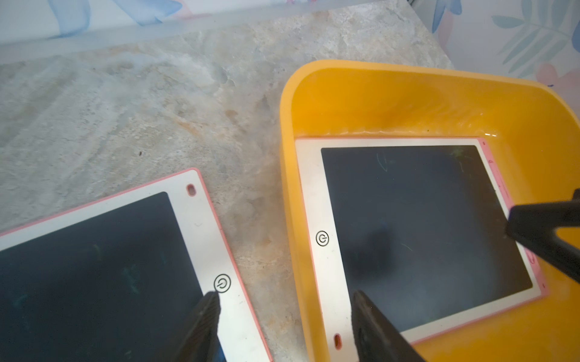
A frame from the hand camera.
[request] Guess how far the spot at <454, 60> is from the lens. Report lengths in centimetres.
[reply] 38.6 centimetres
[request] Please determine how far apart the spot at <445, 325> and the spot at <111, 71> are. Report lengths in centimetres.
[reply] 38.8 centimetres
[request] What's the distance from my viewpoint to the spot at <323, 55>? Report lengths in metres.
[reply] 0.265 metres
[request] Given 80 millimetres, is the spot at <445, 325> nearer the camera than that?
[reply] nope
